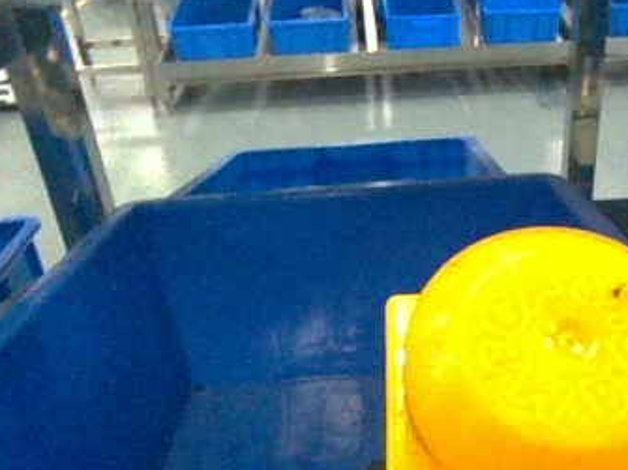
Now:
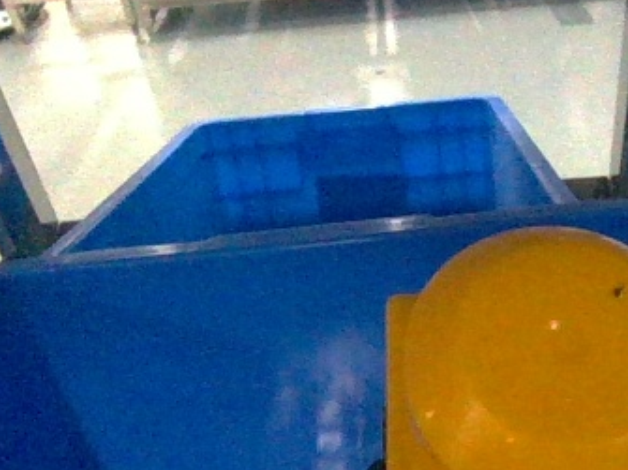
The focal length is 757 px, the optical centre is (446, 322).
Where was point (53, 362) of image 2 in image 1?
[159, 272]
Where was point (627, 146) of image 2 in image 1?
[572, 178]
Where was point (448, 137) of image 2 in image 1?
[433, 168]
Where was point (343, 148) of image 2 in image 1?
[350, 175]
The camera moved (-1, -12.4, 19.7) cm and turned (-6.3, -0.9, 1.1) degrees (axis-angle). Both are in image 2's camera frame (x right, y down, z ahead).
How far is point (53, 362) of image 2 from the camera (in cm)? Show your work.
Match in image 1: (159, 272)
Lens distortion: small
With the camera's turn undone = (159, 272) rotated by (6.3, 0.9, -1.1) degrees = (167, 193)
Parallax in y = 193 - 362 = -169 px
Pixels from centre = 193 - 322 = -129 px
Depth = (focal length * move down - pixels from centre * move ahead) / parallax = (757 * (-12.4) - (-129) * 19.7) / (-169) = (-9386.8 - (-2541.3)) / (-169) = -6845.5 / (-169) = 40.5 cm
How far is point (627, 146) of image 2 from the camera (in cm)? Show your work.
Match in image 1: (572, 178)
Lens distortion: small
With the camera's turn undone = (572, 178) rotated by (6.3, 0.9, -1.1) degrees = (584, 86)
Parallax in y = 86 - 146 = -60 px
Pixels from centre = 86 - 322 = -236 px
Depth = (focal length * move down - pixels from centre * move ahead) / parallax = (757 * (-12.4) - (-236) * 19.7) / (-60) = (-9386.8 - (-4649.2)) / (-60) = -4737.6 / (-60) = 79.0 cm
